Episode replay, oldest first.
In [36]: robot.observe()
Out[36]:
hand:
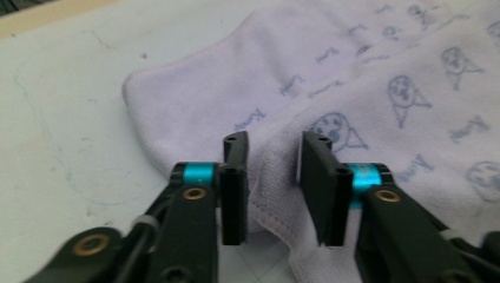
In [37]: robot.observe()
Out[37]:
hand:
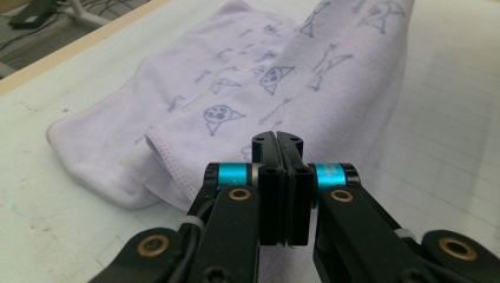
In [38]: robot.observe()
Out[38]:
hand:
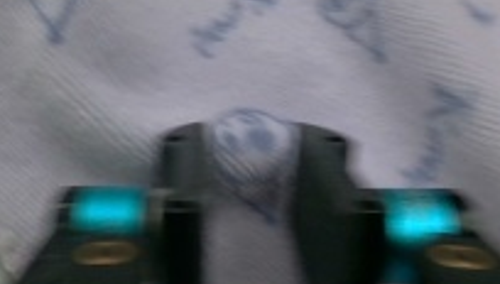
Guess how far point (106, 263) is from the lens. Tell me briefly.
I'd estimate 6.8 centimetres.

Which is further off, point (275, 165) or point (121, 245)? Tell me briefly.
Point (275, 165) is further away.

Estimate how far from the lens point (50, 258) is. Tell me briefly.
It's about 6.9 centimetres away.

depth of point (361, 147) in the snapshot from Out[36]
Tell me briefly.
It's roughly 13.9 centimetres from the lens.

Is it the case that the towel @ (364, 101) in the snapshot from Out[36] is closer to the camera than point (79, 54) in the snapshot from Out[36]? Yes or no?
yes

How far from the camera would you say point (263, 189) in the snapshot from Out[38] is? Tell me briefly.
Maybe 11.1 centimetres.

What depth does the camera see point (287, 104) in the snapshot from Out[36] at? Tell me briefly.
About 18.7 centimetres from the camera.

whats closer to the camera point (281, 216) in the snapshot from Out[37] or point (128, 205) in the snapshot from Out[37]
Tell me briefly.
Point (281, 216) in the snapshot from Out[37], it seems.

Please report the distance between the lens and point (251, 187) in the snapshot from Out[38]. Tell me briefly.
Roughly 11.1 centimetres.

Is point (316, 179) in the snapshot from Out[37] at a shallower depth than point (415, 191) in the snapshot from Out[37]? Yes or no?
yes

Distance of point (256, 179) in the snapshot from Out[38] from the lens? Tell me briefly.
About 11.1 centimetres.

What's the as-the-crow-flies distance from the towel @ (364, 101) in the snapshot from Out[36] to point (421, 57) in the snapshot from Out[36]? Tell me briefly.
That's roughly 5.8 centimetres.

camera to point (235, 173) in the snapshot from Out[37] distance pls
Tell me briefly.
It's roughly 8.8 centimetres from the lens.

